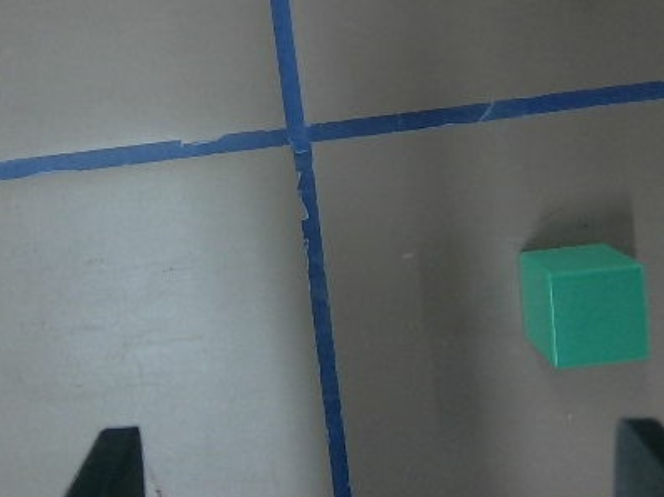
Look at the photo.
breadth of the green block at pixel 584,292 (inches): 2.4
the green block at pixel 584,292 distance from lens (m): 0.387
